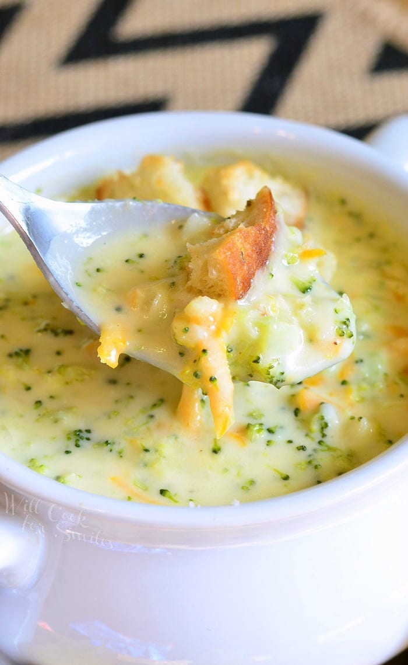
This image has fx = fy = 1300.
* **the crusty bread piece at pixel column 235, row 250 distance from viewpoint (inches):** 9.8
